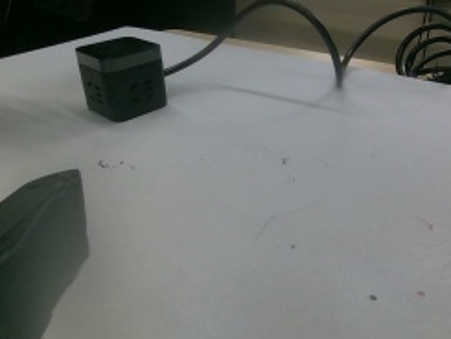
From this photo, how wide is the black power cube at (x=120, y=61), in cm?
=> About 7.4 cm.
